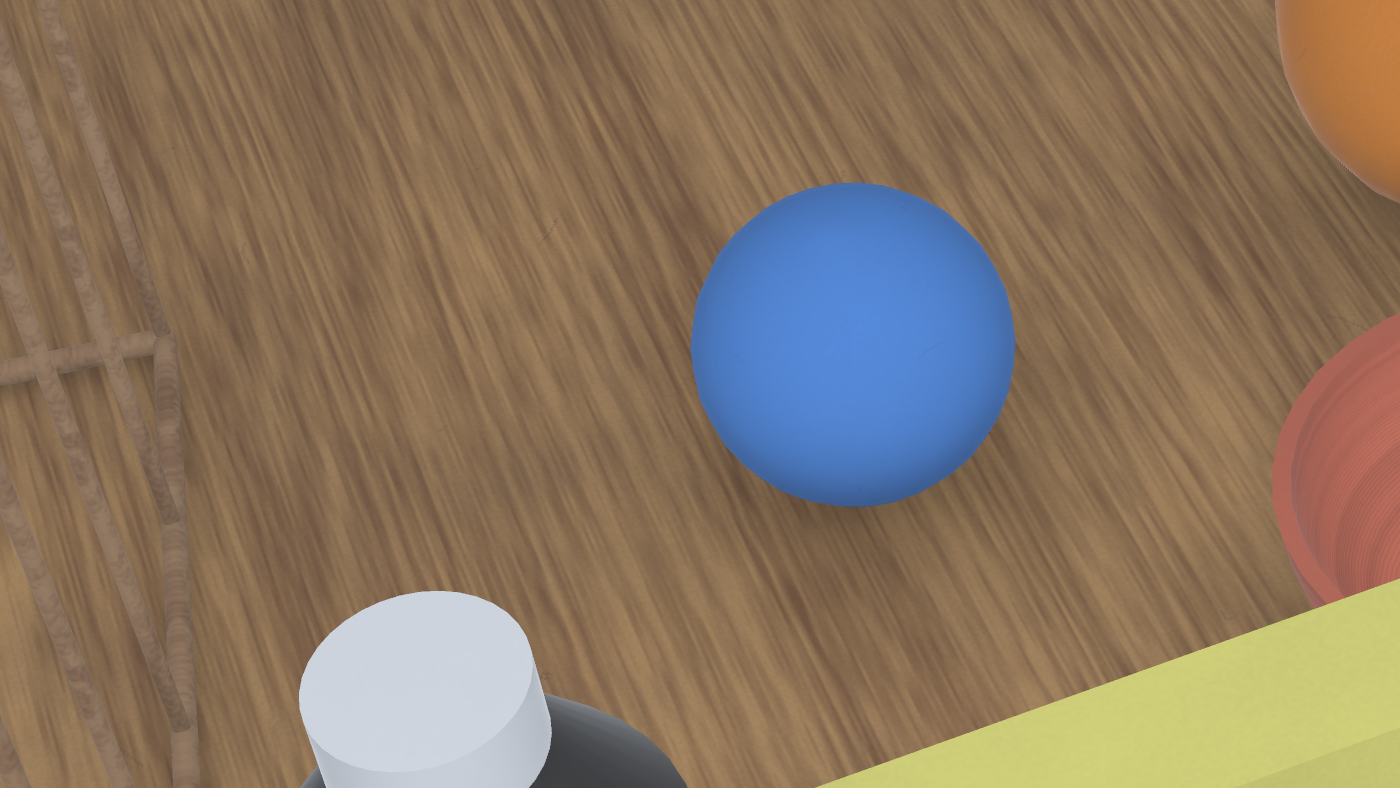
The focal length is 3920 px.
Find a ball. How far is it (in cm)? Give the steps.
Location: (853, 345)
Edge pixels: (777, 202), (928, 487)
Size in pixels = sqrt((928 - 777)^2 + (487 - 202)^2) = 323 px
Real size ≈ 5.4 cm
Depth = focal length * real size / size in pixels = 3920 * 5.4 / 323 = 65.5 cm
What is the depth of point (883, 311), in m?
0.639
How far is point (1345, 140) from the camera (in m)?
0.678
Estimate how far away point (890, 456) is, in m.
0.646
